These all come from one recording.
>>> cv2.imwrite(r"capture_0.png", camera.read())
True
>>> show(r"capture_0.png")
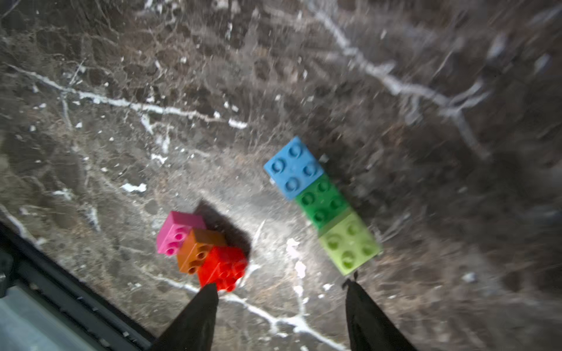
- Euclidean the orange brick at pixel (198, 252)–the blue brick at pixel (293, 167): 4.1 inches.
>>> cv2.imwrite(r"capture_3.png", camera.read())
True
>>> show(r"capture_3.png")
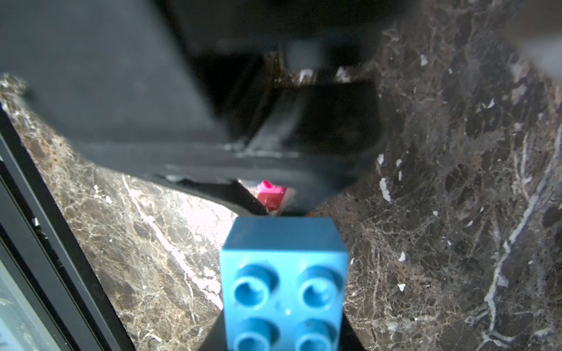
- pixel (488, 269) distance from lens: 6.4 inches.
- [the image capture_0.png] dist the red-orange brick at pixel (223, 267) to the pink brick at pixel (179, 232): 1.8 inches.
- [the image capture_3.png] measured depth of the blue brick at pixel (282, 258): 2.0 inches.
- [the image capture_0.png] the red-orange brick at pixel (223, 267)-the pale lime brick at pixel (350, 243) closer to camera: The pale lime brick.
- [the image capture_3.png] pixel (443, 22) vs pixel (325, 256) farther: Pixel (443, 22).
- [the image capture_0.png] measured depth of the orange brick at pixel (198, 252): 6.5 inches.
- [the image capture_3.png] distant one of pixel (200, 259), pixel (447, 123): Pixel (200, 259).
